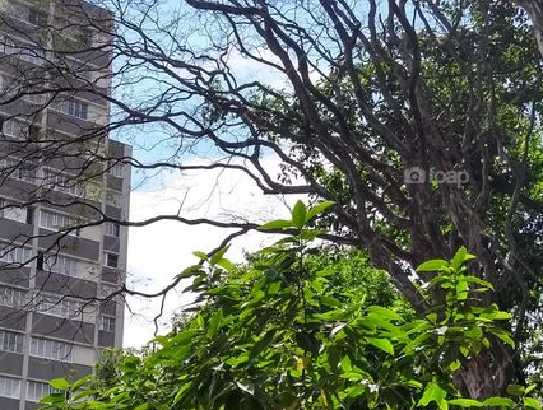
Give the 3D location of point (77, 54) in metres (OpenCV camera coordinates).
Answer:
(-2.17, -1.68, 11.61)

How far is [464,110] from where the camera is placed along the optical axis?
13.4 m

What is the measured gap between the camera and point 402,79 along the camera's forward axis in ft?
36.3

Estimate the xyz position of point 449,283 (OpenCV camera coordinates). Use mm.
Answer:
(1003, 450, 6092)

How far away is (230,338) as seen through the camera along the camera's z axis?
5384 millimetres

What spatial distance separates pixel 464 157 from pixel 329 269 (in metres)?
3.88

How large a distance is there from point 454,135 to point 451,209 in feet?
8.63

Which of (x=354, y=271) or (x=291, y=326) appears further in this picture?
(x=354, y=271)

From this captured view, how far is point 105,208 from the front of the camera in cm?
1439

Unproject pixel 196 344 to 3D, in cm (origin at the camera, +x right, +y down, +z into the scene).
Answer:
(-39, 73, 546)

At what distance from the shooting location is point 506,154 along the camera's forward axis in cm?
1079

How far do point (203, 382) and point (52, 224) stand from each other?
38970 millimetres

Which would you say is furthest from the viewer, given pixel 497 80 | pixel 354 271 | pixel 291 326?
pixel 354 271

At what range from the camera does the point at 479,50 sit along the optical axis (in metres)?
11.8

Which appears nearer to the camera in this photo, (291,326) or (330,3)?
(291,326)

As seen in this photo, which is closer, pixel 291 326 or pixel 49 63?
pixel 291 326

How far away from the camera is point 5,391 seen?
42.8 meters

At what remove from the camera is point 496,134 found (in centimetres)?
1160

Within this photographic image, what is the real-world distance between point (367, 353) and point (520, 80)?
9.42 meters

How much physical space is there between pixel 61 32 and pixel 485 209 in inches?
221

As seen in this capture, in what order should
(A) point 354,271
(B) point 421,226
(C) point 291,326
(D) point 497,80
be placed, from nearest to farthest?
(C) point 291,326 < (B) point 421,226 < (D) point 497,80 < (A) point 354,271

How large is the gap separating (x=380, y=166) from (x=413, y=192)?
63cm

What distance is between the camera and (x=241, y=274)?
19.2 feet
